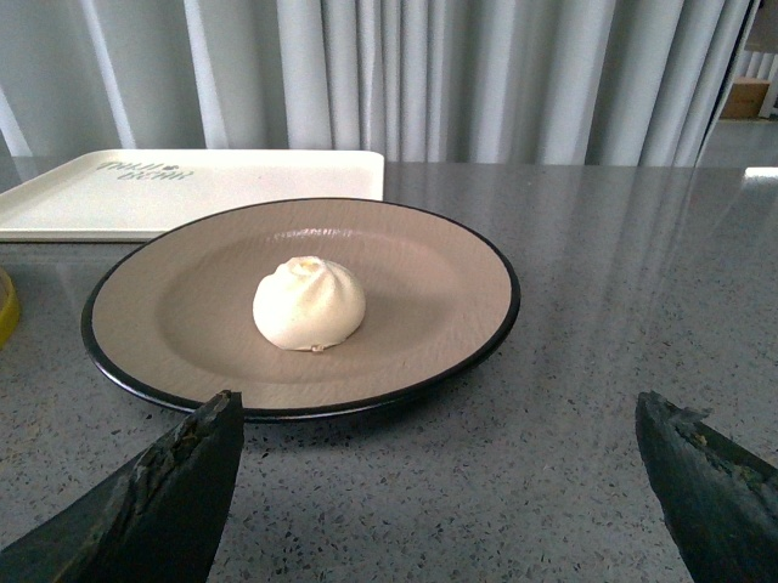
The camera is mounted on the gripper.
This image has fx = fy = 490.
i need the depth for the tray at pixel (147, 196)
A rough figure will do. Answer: It's 21 inches away.
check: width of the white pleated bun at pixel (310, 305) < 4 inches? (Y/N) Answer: Y
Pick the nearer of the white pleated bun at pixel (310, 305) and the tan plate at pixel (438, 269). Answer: I'd say the white pleated bun.
